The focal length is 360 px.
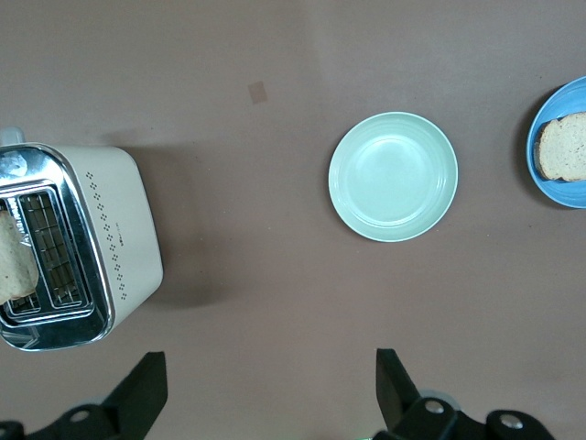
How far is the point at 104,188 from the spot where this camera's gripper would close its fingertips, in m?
0.391

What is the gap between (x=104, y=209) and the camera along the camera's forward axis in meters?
0.446

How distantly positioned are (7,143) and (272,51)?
1.234 feet

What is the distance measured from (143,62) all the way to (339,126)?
12.59 inches

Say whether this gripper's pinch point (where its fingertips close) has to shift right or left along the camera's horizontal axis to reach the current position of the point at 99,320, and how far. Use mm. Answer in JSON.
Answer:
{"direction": "left", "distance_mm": 229}

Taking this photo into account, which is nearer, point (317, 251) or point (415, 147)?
point (415, 147)

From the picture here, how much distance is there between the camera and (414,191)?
568mm

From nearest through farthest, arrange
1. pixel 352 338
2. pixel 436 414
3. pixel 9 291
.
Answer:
pixel 436 414, pixel 9 291, pixel 352 338

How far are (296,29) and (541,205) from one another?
18.95 inches

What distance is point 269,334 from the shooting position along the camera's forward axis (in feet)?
2.065

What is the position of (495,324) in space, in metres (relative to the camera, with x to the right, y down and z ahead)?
(0.349, 0.175, 0.615)

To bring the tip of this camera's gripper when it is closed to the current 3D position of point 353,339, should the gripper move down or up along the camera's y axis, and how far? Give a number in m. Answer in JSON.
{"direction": "down", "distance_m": 0.143}

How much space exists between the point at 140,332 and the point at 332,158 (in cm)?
45.5

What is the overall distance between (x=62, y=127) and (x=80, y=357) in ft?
1.334

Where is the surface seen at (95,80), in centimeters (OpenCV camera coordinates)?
(-31.4, -22.5, 55.1)

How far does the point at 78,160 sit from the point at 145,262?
174 millimetres

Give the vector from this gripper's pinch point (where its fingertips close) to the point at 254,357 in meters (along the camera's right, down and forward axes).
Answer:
(-0.065, 0.180, 0.475)

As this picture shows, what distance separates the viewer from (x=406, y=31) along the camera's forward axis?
53.0 centimetres

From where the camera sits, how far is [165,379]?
0.501ft

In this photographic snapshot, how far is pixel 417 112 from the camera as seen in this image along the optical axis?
1.810ft

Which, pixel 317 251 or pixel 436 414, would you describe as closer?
pixel 436 414

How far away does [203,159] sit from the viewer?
0.572 meters

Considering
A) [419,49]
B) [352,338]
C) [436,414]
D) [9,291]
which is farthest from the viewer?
[352,338]

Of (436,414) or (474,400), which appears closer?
(436,414)

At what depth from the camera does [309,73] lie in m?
0.544

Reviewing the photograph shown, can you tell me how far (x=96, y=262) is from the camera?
0.418m

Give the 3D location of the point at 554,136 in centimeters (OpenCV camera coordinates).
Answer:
(39.3, -13.3, 53.5)
